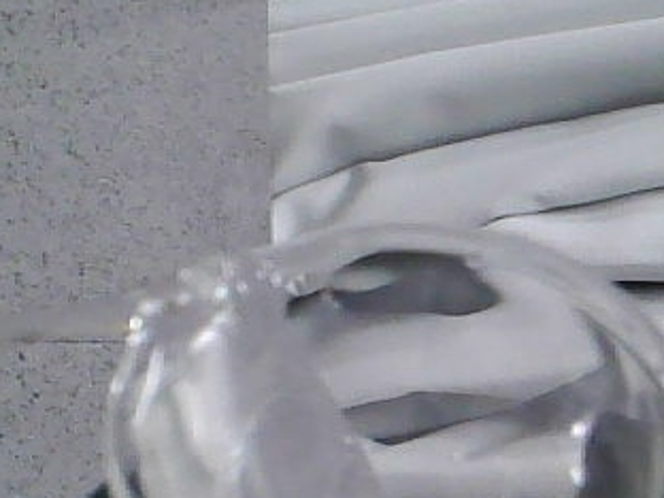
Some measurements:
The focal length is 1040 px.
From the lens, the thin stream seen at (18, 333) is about 0.386 m away.
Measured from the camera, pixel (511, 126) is 0.561 m away.
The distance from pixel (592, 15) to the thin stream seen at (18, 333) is 0.320 m.
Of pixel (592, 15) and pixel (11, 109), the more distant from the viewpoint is pixel (592, 15).
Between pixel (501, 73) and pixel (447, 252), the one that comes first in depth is pixel (447, 252).
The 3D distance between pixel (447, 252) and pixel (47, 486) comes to 0.330 m.
